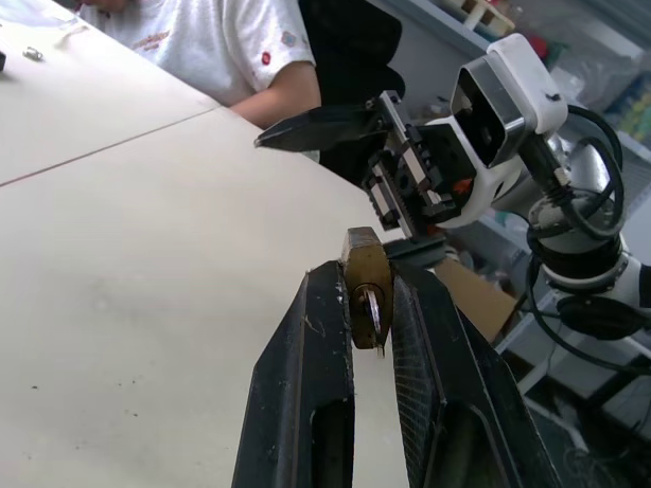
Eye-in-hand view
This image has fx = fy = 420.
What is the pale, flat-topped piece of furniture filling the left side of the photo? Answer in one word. Table
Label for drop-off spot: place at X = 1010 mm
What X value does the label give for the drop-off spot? The label gives an X value of 1010 mm.
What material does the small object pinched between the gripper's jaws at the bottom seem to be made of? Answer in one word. Metal
Which is more close to camera, the surface at (x=269, y=398) or the surface at (x=381, y=329)? the surface at (x=269, y=398)
For this image, determine the depth of the brass padlock at (x=366, y=287). Use mm. 94 mm
Does the surface at (x=260, y=33) or the surface at (x=491, y=125) sit farther from the camera? the surface at (x=260, y=33)
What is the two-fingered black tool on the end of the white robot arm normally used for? It is normally used for gripping and holding objects.
